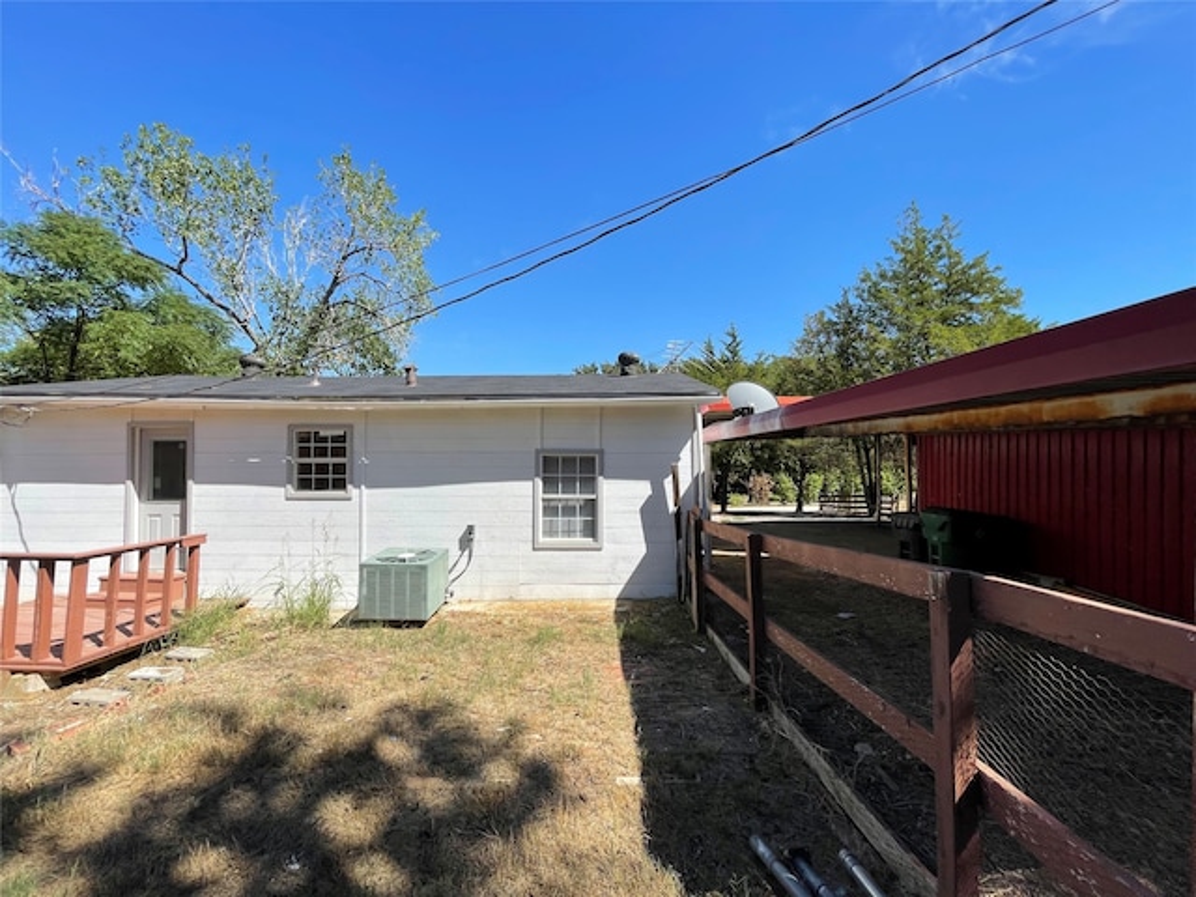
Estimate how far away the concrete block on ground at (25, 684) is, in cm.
455.5
